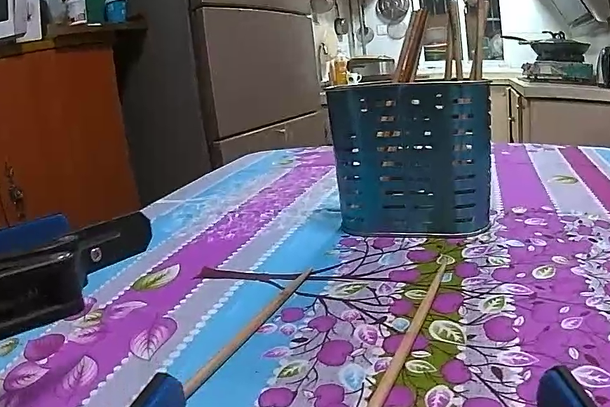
From the viewpoint of this photo, the dark blue slotted utensil holder is 35.8 centimetres away.
The physical width of the dark blue slotted utensil holder comes out to 14.0 centimetres.
